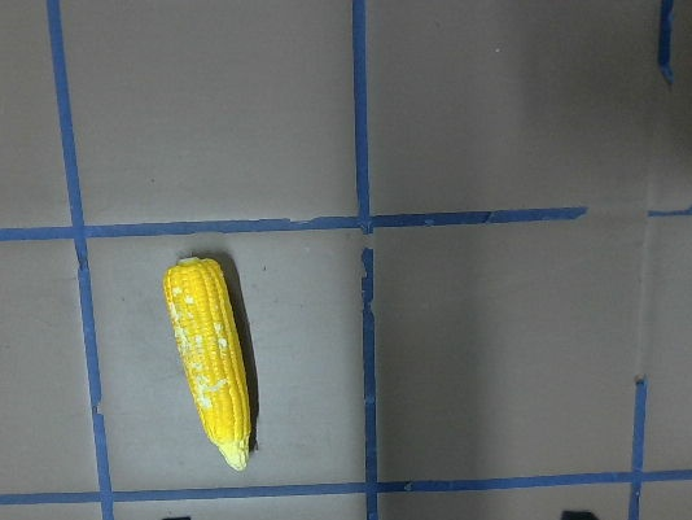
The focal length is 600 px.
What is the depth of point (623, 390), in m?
0.526
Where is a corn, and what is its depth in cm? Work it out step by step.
Location: (201, 317)
Edges: (188, 260), (237, 469)
Span in pixels = sqrt((237 - 188)^2 + (469 - 260)^2) = 215 px
True span ≈ 18.1 cm
Distance = focal length * true span / span in pixels = 600 * 18.1 / 215 = 50.5 cm
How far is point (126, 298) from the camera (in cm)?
50.9
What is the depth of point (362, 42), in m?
0.472
